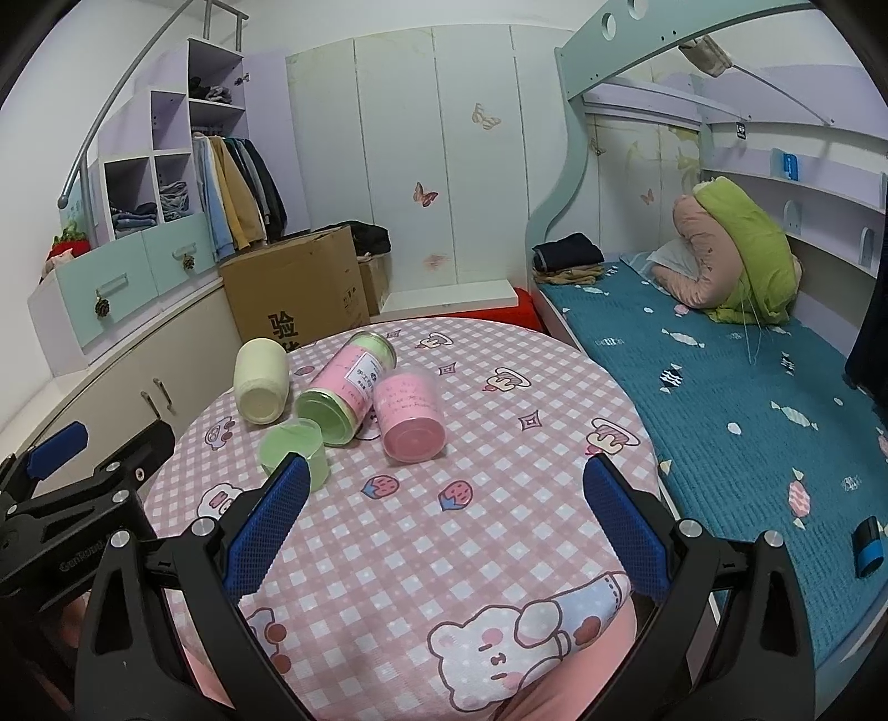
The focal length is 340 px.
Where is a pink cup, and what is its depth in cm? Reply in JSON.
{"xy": [409, 416], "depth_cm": 27.9}
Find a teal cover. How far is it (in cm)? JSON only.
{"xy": [722, 389], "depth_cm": 70.2}
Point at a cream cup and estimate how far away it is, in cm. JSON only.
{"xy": [261, 380], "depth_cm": 35.2}
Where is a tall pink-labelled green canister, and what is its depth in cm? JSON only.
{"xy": [346, 391], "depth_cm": 31.9}
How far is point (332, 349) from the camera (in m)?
0.54
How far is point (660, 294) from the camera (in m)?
1.29
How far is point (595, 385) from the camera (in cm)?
36.4
